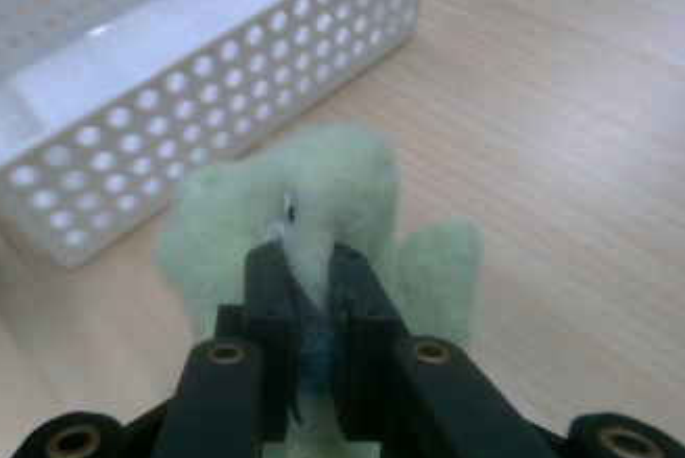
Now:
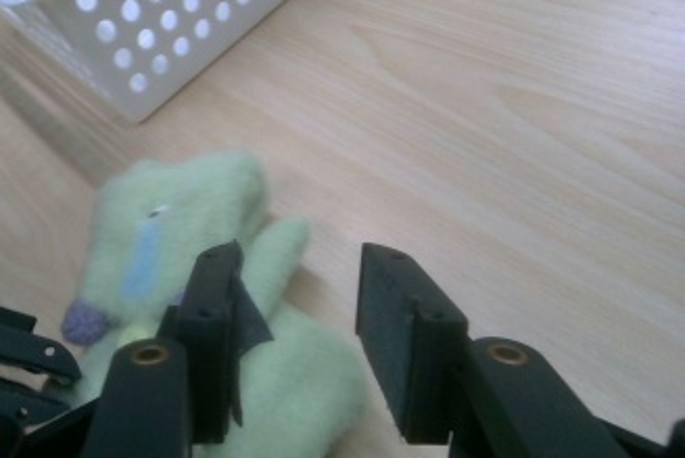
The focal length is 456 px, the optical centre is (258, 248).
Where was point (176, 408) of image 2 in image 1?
on the gripper
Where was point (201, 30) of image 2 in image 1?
[151, 187]
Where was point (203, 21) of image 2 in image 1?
[153, 181]
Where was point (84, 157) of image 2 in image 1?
[8, 296]
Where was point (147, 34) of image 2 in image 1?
[89, 195]
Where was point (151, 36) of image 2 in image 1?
[94, 196]
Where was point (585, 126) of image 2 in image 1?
[505, 377]
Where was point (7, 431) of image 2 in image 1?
on the gripper
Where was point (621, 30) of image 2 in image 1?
[545, 273]
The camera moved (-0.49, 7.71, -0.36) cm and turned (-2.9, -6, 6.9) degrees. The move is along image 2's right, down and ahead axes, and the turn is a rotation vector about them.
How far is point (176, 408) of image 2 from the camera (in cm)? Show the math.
Match in image 1: it moves with the camera, so can't triangulate
Depth ~ 5.8 cm
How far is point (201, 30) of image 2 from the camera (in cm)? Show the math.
Match in image 1: (151, 187)
Lens distortion: small
Corrected for the turn = (151, 187) rotated by (2.9, 6, -6.9) degrees = (192, 175)
Shift in y = 175 - 30 = 145 px
Pixels from centre = 175 - 248 = -73 px
Depth = (focal length * move down - pixels from centre * move ahead) / shift = (456 * 7.71 - (-73) * (-0.36)) / 145 = (3515.76 - 26.28) / 145 = 3489.48 / 145 = 24.1 cm
